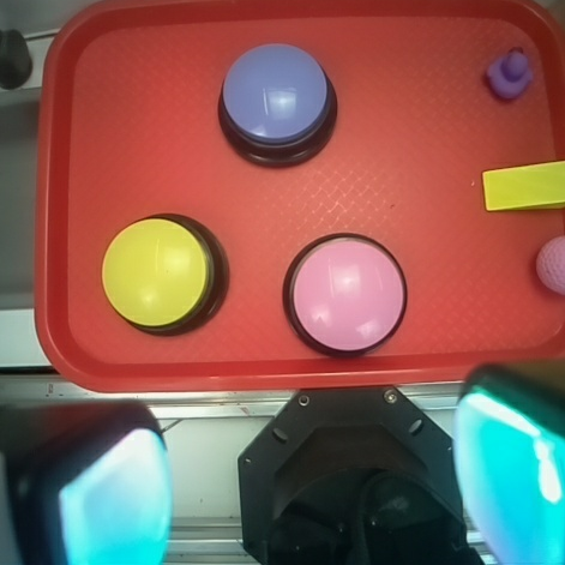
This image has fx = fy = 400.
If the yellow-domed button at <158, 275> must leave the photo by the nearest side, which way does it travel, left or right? Left.
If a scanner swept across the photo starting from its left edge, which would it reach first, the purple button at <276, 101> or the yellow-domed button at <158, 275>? The yellow-domed button.
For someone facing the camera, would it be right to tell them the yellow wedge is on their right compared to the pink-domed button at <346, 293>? No.
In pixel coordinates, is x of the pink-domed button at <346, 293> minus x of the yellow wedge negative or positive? Negative.
